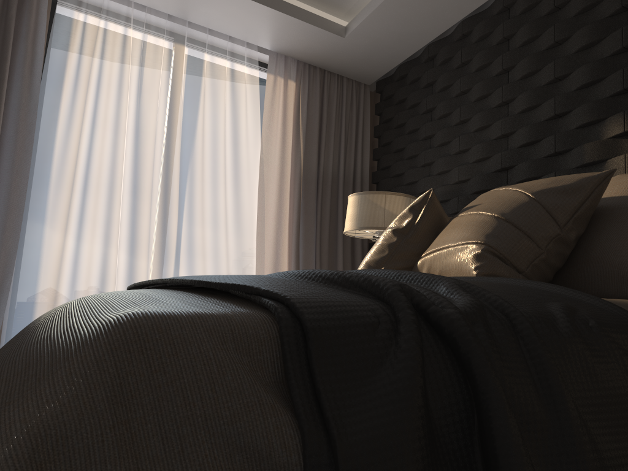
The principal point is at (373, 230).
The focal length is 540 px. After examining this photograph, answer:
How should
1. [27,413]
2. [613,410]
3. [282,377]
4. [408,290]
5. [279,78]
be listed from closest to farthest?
[27,413] → [282,377] → [408,290] → [613,410] → [279,78]

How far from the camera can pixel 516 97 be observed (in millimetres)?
3072

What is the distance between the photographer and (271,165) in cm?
408

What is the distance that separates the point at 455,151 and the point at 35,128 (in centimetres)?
253

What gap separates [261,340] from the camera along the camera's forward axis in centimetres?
52

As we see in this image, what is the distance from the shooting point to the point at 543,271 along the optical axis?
1578 millimetres

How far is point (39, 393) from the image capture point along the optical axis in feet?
1.38

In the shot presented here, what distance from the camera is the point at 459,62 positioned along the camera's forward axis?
141 inches

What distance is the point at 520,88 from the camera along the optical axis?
3.06 meters

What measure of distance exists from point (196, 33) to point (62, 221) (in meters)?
1.60

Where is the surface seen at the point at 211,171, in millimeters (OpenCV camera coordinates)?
(-1155, -419, 3848)

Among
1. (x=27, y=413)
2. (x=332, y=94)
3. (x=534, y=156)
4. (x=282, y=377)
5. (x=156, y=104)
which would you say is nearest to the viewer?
(x=27, y=413)

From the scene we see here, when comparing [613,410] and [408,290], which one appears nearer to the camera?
[408,290]

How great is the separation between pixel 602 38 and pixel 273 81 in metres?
2.47

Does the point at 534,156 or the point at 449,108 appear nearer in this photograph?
the point at 534,156

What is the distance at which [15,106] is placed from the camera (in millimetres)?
3077

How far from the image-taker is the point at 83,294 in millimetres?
3259

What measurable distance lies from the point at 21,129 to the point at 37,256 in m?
0.73

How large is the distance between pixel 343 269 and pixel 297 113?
128 cm

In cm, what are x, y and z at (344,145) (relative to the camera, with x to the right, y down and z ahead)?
(-24, -70, 446)

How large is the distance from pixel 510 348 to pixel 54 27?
3.65 m

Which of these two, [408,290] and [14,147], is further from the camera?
[14,147]

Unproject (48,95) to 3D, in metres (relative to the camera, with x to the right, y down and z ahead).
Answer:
(-1.95, -0.80, 3.24)
